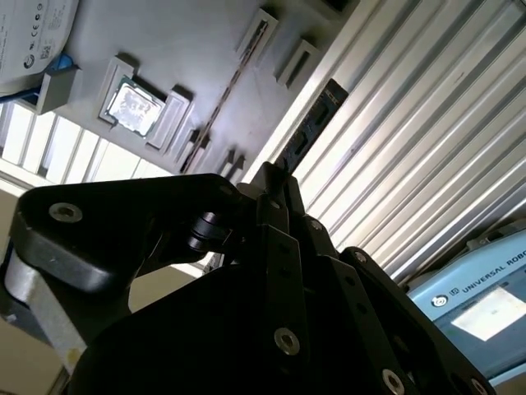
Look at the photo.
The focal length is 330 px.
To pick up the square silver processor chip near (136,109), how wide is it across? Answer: 3.6 centimetres
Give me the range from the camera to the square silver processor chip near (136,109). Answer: 25.9 centimetres
